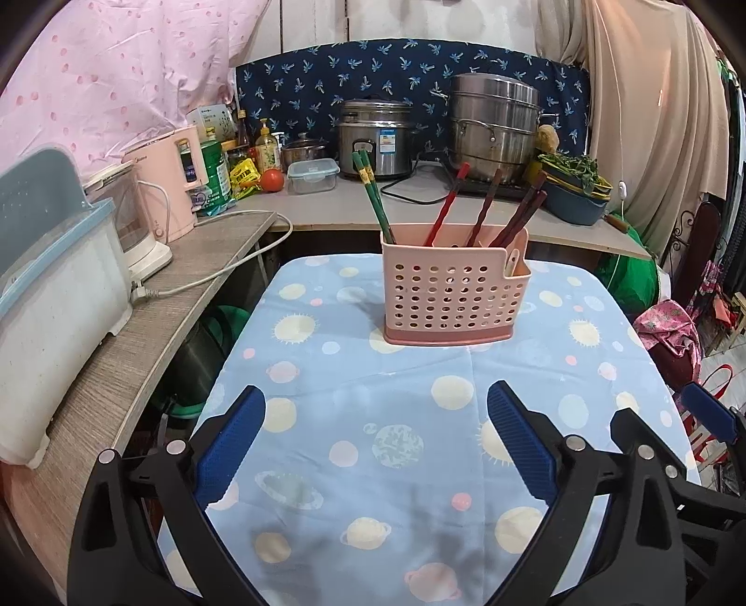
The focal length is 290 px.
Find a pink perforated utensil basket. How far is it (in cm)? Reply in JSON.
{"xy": [450, 293], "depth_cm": 32.4}
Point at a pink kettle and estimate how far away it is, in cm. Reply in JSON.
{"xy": [172, 181], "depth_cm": 47.6}
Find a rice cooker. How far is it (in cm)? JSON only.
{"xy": [376, 138], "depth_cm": 73.5}
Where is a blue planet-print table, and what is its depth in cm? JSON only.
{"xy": [401, 448], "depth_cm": 26.7}
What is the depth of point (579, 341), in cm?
35.4
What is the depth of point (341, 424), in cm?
29.1
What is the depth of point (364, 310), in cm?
43.7
